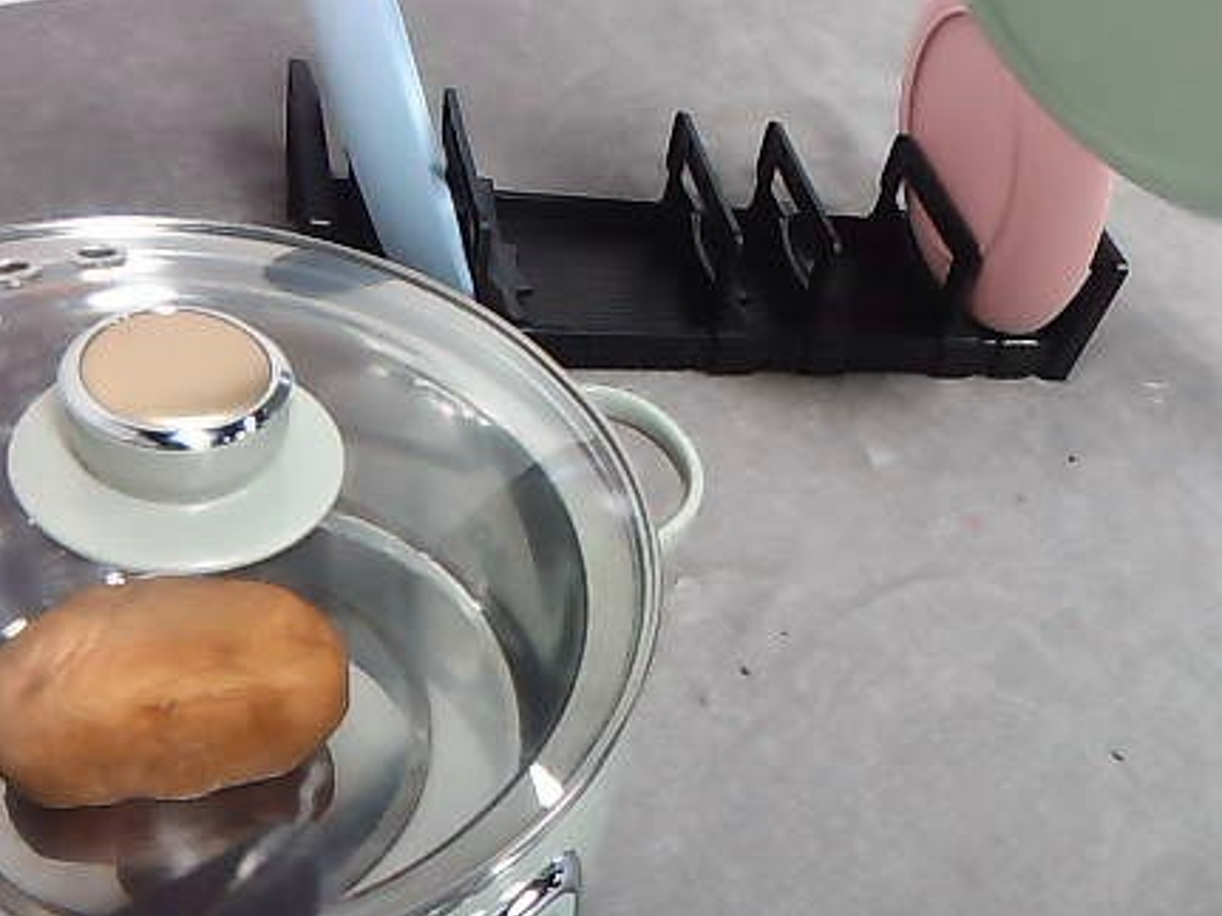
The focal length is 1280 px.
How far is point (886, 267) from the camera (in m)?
0.732
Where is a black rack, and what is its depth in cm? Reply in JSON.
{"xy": [713, 285], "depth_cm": 64.6}
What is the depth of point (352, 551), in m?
0.438
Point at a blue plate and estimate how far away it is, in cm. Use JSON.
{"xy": [372, 58], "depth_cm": 46.7}
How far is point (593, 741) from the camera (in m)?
0.320
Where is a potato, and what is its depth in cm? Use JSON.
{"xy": [160, 687], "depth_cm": 33.9}
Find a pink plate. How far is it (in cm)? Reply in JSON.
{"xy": [996, 185], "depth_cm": 62.5}
